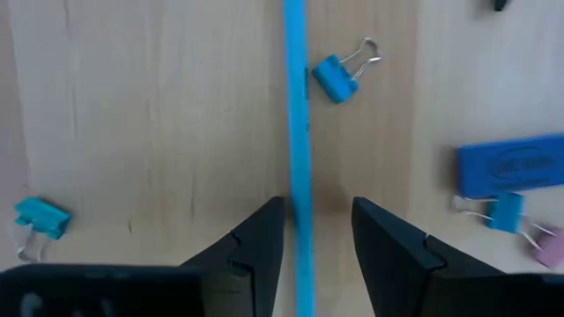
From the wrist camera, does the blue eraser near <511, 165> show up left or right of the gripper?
right
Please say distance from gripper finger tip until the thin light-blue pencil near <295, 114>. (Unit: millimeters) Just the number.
37
